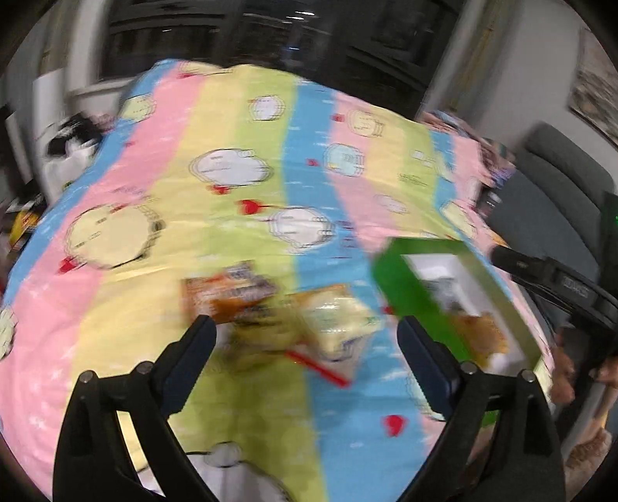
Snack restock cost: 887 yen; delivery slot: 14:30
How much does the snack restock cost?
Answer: 887 yen
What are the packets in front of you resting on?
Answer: They're on a colourful striped cloth with cartoon faces and red hearts on it.
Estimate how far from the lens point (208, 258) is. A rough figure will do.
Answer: 274 mm
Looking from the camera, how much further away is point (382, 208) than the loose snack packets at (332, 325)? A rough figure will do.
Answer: 285 mm
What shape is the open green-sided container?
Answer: It's a rectangular box with an open top.
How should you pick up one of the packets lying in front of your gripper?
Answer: Close your jaws gently on its wrapper so that you don't crush what's inside.
